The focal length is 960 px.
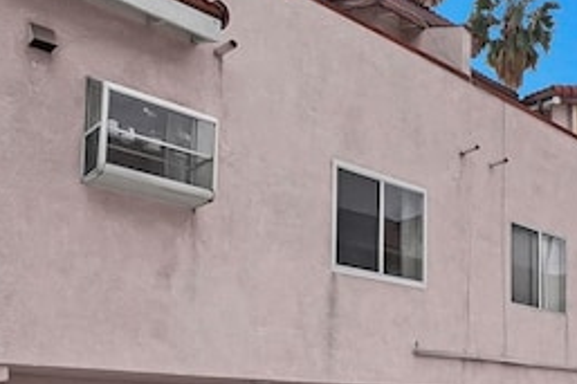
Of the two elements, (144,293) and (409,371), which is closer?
(144,293)

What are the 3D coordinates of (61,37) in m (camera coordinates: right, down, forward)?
(-2.13, -1.47, 9.51)

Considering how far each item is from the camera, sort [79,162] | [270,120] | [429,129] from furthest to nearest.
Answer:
[429,129]
[270,120]
[79,162]

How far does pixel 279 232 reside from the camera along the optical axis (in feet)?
36.6

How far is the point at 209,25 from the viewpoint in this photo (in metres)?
10.3

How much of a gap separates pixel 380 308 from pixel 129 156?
14.3 ft

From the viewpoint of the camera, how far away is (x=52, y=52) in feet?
30.8

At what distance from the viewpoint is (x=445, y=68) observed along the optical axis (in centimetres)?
1411

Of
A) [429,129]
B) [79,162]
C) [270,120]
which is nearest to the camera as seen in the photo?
[79,162]

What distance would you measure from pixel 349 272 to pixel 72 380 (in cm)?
346

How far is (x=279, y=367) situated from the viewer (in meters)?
11.0

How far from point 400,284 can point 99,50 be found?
5.22 meters

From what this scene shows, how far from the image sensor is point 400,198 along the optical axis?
1310cm

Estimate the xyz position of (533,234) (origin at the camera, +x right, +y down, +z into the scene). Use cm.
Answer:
(410, 72, 1576)

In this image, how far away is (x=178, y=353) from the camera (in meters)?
10.1

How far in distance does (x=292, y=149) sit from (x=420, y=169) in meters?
2.66

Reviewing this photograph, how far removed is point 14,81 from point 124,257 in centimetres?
193

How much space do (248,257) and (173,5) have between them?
2828 millimetres

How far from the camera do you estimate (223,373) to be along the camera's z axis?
10.5m

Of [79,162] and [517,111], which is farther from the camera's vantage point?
[517,111]

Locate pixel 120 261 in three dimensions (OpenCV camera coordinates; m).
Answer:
(-1.62, 0.68, 9.63)

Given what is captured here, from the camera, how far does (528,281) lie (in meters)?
15.5
